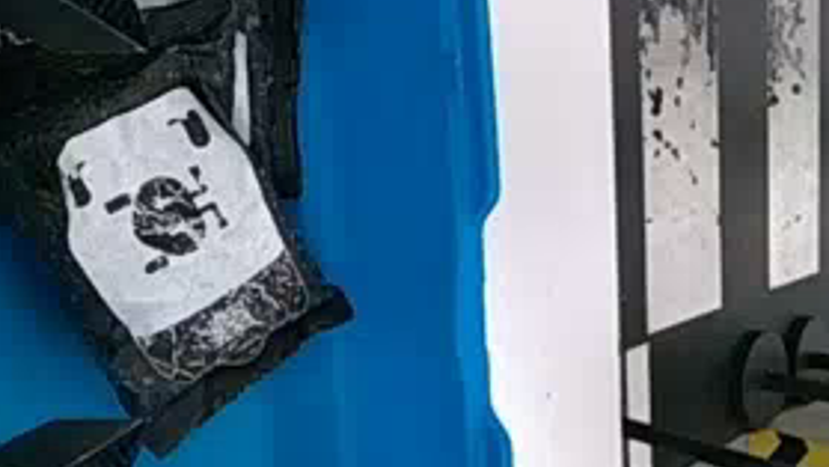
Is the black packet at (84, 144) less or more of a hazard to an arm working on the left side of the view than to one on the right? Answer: More.
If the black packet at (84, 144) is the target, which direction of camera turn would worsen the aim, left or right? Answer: Right.
